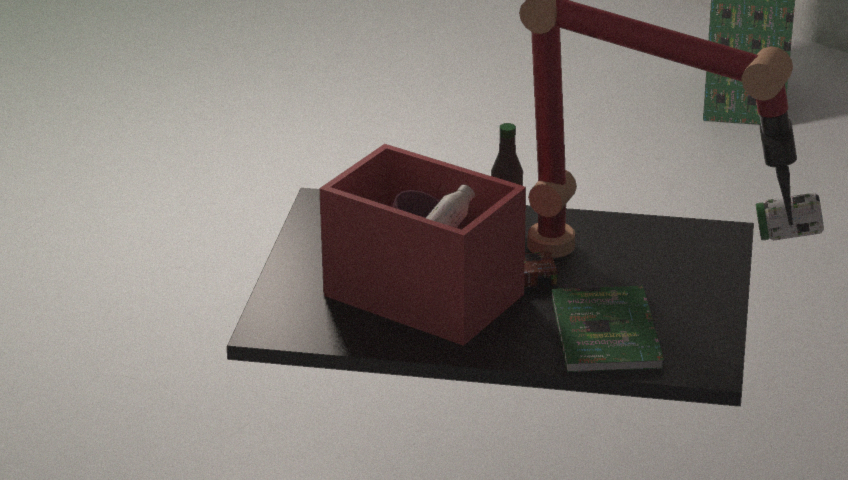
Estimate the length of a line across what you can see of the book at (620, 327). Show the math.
Actual size ≈ 16.5 cm
Edges: (559, 330), (654, 326)
Size in pixels = √((654 − 559)² + (330 − 326)²) = 95 px
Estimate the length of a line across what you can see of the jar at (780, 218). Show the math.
Actual size ≈ 10.9 cm
Edges: (758, 222), (821, 212)
Size in pixels = √((821 − 758)² + (222 − 212)²) = 64 px
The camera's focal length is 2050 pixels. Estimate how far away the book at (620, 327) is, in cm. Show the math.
Distance = focal length × actual size ÷ size in pixels = 2050 × 16.5 ÷ 95 = 356.1 cm
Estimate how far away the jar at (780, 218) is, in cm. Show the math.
Distance = focal length × actual size ÷ size in pixels = 2050 × 10.9 ÷ 64 = 349.1 cm
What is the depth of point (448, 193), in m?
3.665
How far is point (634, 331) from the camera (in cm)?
354.5
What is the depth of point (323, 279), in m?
3.669
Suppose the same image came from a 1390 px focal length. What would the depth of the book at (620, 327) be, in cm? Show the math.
Distance = focal length × actual size ÷ size in pixels = 1390 × 16.5 ÷ 95 = 241.4 cm
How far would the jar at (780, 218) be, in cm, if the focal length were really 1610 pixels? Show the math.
Distance = focal length × actual size ÷ size in pixels = 1610 × 10.9 ÷ 64 = 274.2 cm
